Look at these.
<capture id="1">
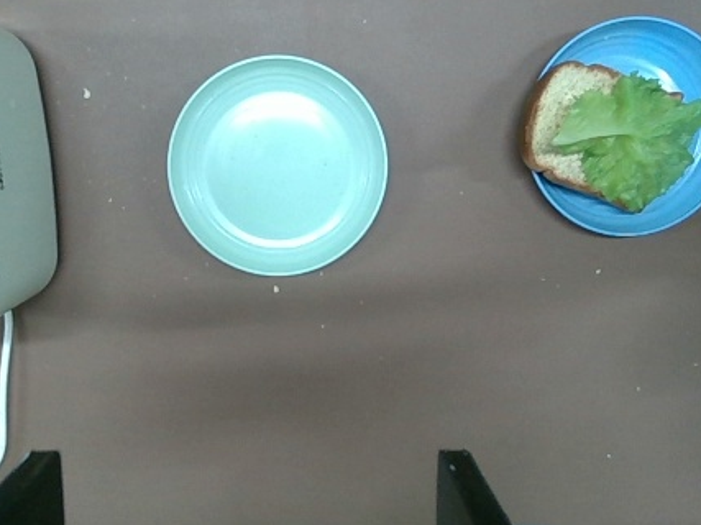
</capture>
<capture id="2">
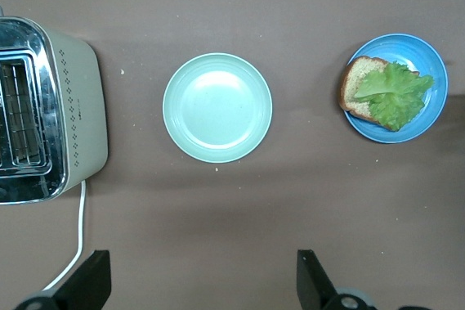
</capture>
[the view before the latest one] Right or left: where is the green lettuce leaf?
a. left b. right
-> b
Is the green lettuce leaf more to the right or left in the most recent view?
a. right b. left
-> a
